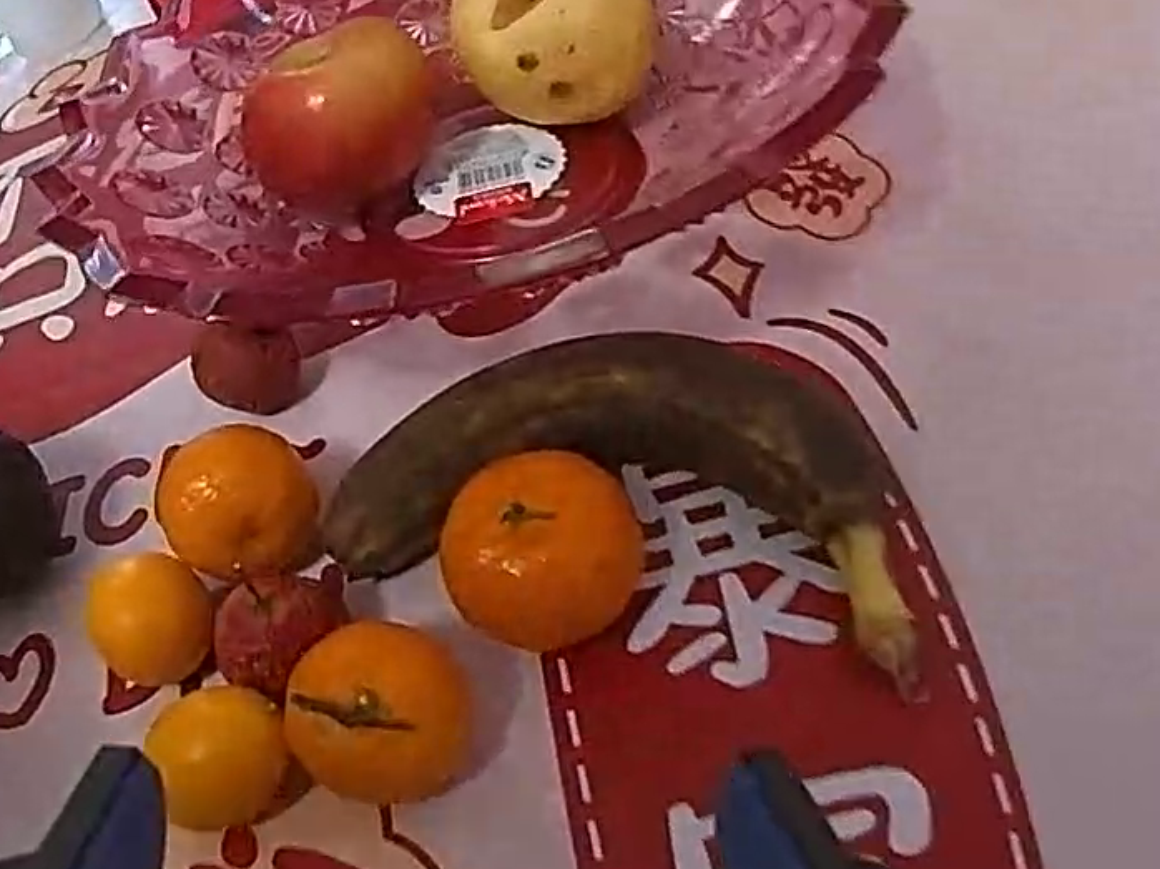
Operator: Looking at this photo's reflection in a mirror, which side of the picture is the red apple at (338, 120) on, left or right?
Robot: right
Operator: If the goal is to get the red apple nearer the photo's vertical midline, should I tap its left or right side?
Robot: left
